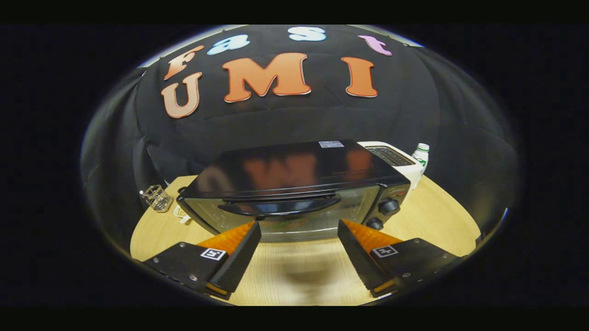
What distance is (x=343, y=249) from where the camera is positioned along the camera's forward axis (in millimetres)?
274

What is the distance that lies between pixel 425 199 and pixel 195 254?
1.991 ft

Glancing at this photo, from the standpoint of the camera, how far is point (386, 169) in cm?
21.4

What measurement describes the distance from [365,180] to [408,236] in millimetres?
266

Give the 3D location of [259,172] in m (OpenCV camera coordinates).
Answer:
(-0.063, 0.002, 0.237)

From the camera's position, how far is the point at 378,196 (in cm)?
19.3

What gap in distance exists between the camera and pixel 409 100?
0.58 metres

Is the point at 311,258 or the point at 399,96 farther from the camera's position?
the point at 399,96

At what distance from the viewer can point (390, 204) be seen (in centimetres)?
19.9

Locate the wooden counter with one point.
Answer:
(432,216)

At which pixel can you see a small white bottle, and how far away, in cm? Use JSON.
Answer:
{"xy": [421, 156], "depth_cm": 34.0}

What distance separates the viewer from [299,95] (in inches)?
23.85

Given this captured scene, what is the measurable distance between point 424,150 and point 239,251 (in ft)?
1.67

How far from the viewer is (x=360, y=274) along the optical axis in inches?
2.99

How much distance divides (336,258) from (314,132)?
62.4cm

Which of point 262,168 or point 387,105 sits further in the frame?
point 387,105

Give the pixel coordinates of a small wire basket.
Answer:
(156, 197)

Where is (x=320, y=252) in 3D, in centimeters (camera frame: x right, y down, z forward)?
(4.6, 19.5, 27.4)

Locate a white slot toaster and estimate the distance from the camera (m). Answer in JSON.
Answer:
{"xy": [391, 156], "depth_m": 0.356}

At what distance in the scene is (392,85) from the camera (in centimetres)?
54.1

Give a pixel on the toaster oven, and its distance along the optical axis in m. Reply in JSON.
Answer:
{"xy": [294, 191], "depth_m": 0.186}

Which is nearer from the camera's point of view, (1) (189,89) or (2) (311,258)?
(2) (311,258)
